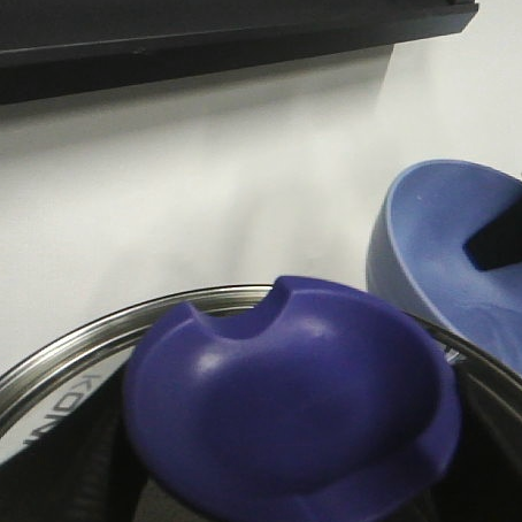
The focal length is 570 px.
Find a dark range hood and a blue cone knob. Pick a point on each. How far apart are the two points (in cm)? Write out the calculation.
Dark range hood: pixel (4, 44), depth ~ 23.1 cm
Blue cone knob: pixel (296, 416), depth ~ 10.5 cm
Difference in the image plane ~ 16.2 cm
Depth difference = 23.1 - 10.5 = 12.6 cm
Total distance = sqrt(difference in the image plane**2 + depth difference**2) = sqrt(16.2**2 + 12.6**2) = 20.5 cm
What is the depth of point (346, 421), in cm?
10.5
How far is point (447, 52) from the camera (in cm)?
58.5
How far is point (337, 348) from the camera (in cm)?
11.5
